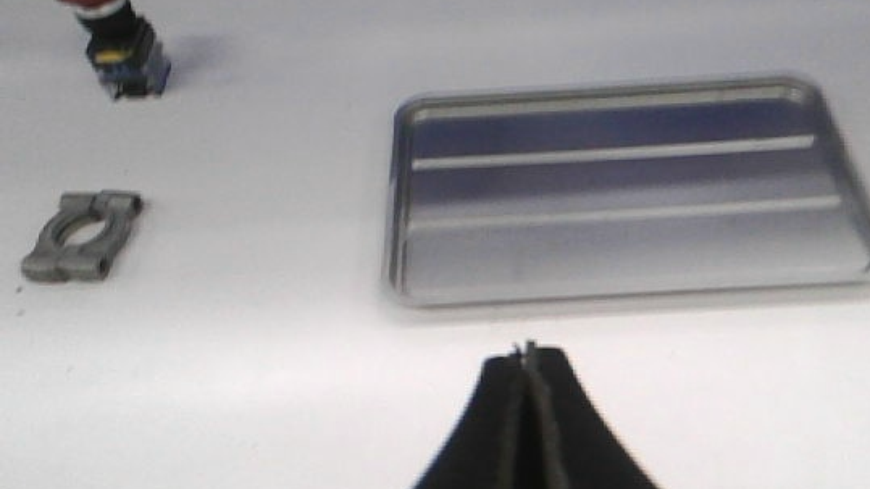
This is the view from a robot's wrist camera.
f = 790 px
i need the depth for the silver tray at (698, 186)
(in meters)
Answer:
0.407 meters.
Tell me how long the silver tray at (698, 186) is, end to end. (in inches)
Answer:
9.3 inches.
